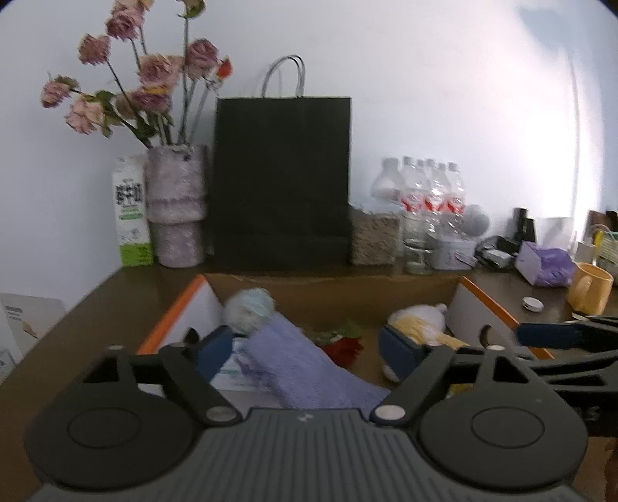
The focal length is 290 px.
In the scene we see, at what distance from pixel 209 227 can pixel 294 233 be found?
182mm

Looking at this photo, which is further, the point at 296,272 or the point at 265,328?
the point at 296,272

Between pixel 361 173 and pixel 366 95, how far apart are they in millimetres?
187

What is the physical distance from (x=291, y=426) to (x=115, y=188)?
612 millimetres

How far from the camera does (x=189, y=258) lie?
0.552 metres

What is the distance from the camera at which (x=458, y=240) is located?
22.28 inches

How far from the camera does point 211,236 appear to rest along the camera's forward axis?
58.5 cm

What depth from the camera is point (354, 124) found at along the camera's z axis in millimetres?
590

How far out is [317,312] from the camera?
348 mm

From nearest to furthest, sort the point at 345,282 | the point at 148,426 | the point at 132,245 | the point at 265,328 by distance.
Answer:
the point at 148,426 < the point at 265,328 < the point at 345,282 < the point at 132,245

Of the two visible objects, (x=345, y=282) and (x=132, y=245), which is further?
(x=132, y=245)

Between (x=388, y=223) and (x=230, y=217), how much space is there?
30.8 centimetres

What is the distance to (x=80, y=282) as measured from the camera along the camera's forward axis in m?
0.649

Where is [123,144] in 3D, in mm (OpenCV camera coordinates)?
(-441, -274, 552)

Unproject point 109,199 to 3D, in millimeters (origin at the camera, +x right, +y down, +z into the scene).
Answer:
(-495, -148, 589)

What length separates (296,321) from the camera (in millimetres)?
351

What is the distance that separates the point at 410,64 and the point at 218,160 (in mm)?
501

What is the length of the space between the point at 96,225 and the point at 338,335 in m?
0.682

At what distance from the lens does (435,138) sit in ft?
1.993

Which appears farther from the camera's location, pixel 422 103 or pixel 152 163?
pixel 422 103

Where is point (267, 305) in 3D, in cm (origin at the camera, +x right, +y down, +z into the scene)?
(-4.3, 5.2, 31.5)

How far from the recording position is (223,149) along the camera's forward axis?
0.487 metres

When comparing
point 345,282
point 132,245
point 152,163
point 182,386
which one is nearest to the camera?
point 182,386
